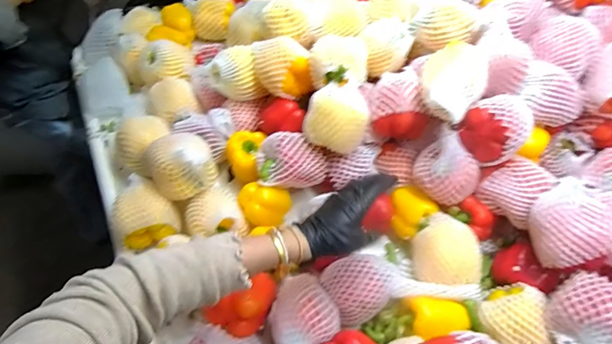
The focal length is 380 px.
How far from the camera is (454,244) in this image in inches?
21.19

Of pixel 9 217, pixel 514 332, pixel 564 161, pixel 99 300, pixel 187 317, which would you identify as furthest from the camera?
pixel 9 217

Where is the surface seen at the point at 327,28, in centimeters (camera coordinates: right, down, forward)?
(4.0, -26.3, 70.4)

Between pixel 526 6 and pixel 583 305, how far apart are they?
0.45m

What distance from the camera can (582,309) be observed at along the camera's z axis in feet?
1.51

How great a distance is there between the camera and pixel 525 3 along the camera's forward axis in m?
0.61

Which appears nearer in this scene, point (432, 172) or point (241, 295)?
point (241, 295)

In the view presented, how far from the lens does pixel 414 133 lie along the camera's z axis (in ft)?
2.14

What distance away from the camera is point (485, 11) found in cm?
63.2

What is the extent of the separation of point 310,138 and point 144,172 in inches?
11.64

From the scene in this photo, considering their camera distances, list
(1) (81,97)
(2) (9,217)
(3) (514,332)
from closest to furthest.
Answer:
1. (3) (514,332)
2. (1) (81,97)
3. (2) (9,217)

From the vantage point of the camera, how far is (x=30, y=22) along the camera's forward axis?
0.71 m

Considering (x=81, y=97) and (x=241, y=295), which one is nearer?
(x=241, y=295)

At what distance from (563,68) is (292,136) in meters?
0.44

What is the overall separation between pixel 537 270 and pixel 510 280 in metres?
0.04

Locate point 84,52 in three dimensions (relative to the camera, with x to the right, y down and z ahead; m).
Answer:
(-0.496, -0.266, 0.854)

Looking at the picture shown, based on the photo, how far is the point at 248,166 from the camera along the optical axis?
656 millimetres

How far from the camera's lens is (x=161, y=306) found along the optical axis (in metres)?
0.36

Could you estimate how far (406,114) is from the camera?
614 millimetres

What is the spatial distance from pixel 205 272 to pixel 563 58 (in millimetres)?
632

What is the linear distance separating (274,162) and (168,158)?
163mm

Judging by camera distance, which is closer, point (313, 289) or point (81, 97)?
point (313, 289)

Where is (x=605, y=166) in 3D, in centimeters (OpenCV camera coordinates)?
(47.0, -0.8, 59.7)
